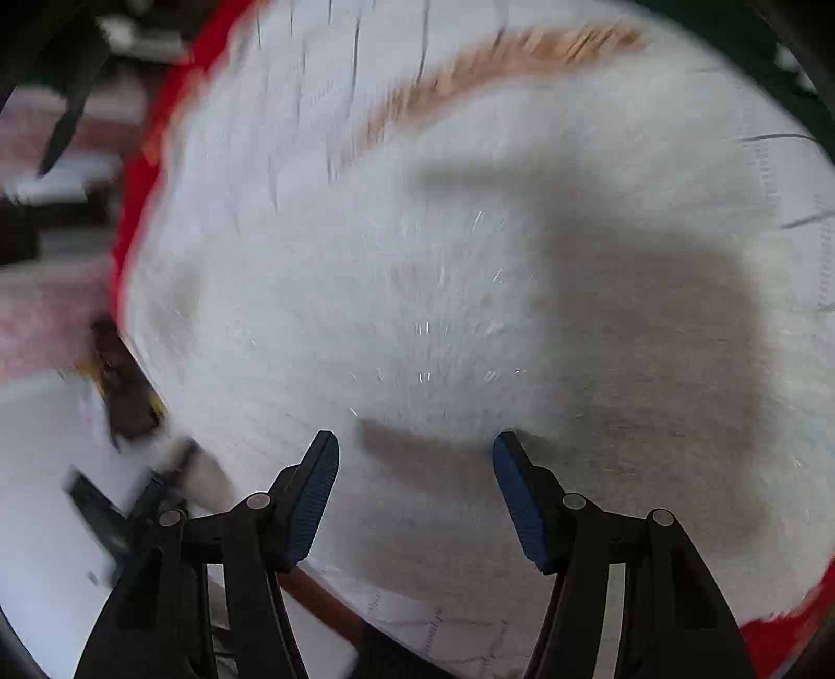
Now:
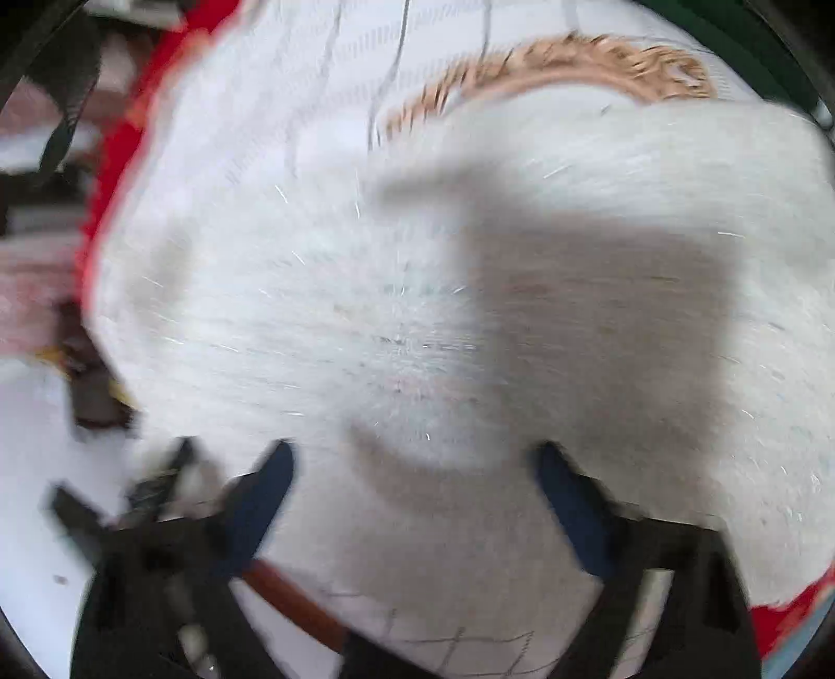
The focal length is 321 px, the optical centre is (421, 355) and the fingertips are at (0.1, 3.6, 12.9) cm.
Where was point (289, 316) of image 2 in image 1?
[300, 322]
